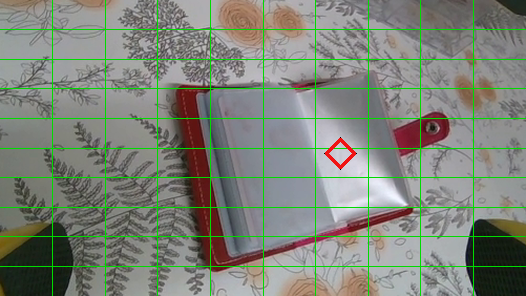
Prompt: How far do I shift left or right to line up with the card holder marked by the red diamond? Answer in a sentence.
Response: My estimate is 5 centimeters right.

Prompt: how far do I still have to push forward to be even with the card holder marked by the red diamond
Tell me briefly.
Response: 16 centimeters.

